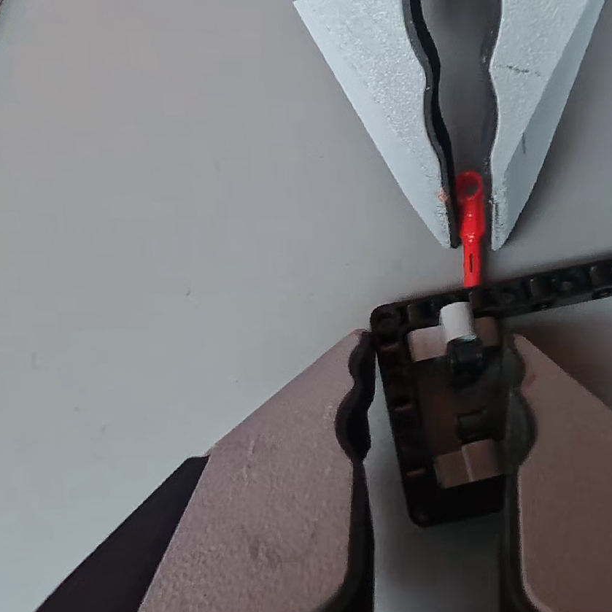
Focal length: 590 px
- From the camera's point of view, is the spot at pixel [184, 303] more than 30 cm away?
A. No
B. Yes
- A
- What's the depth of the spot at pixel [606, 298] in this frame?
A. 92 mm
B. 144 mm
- B
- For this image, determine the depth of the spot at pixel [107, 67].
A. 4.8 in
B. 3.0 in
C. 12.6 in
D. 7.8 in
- D
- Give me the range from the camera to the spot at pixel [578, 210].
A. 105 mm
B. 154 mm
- B
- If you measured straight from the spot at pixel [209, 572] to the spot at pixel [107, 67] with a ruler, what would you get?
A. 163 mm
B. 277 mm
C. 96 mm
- A
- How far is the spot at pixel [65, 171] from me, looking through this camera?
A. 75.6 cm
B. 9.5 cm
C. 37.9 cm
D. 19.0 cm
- D
